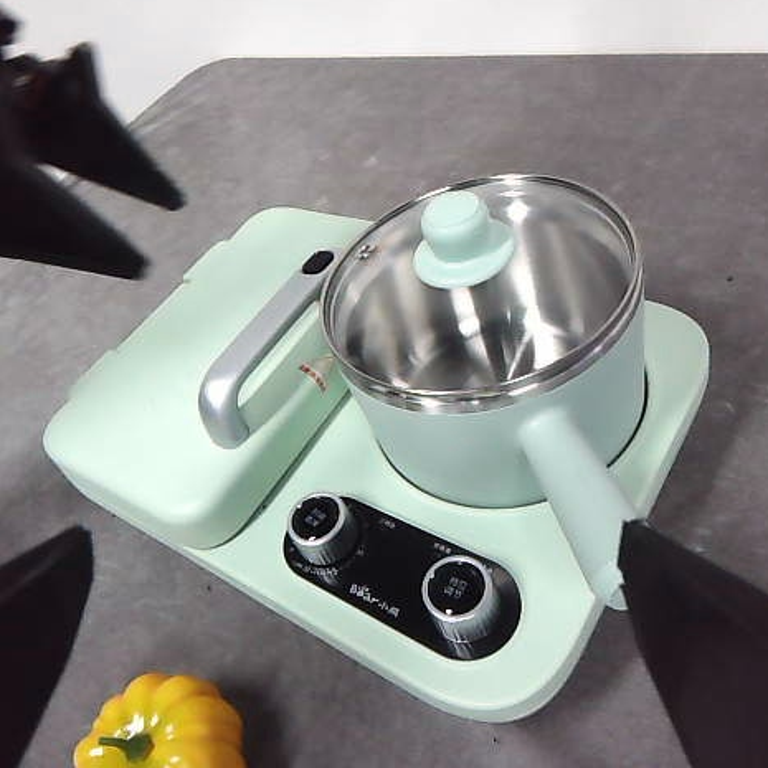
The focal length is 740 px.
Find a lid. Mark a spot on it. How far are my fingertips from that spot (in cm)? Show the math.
Where the fingertips would meet: at (361, 548), depth ≈ 12.3 cm
Lid: at (494, 284), depth ≈ 34.7 cm
Forward = object depth - fingertip depth = 34.7 - 12.3 = 22.4 cm
Right of the fingertips ≈ 6.4 cm
Down from the fingertips ≈ -6.9 cm
Distance = √(forward² + right² + down²) = √(22.4² + 6.4² + (-6.9)²) = 24.3 cm
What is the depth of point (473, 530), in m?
0.376
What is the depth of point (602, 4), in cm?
71.6
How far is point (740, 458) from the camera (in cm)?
41.6
